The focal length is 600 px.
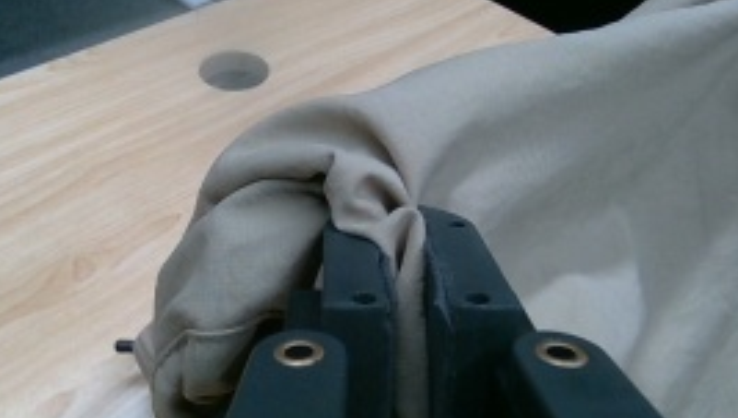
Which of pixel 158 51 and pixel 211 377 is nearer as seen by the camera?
pixel 211 377

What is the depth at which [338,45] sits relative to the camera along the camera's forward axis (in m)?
0.47

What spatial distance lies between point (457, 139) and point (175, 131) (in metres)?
0.30

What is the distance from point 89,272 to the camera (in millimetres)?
299

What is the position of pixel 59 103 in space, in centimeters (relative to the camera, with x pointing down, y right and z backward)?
(-6.9, -20.3, -38.3)

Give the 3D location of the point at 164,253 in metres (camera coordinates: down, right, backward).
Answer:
(0.024, -0.109, -0.314)

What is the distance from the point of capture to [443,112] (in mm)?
116

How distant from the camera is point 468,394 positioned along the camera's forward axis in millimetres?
80

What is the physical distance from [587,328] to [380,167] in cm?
8.4

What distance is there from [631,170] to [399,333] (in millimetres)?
110

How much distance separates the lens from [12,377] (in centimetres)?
25.5

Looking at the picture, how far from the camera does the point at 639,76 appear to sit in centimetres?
16.2

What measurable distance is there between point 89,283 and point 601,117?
25.1 centimetres

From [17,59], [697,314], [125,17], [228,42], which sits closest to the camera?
[697,314]

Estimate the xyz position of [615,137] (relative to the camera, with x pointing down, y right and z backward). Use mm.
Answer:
(-19, 65, -164)

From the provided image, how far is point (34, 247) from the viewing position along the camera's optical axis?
305 millimetres

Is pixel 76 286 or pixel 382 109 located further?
pixel 76 286

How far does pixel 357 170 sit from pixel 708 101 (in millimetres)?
133

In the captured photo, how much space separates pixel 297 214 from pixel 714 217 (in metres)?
0.15

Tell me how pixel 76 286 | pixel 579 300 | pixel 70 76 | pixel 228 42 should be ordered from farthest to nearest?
pixel 228 42
pixel 70 76
pixel 76 286
pixel 579 300

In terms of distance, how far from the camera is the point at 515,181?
0.14 m

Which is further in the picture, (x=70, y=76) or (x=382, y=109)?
(x=70, y=76)

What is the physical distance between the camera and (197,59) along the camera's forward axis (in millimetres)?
436
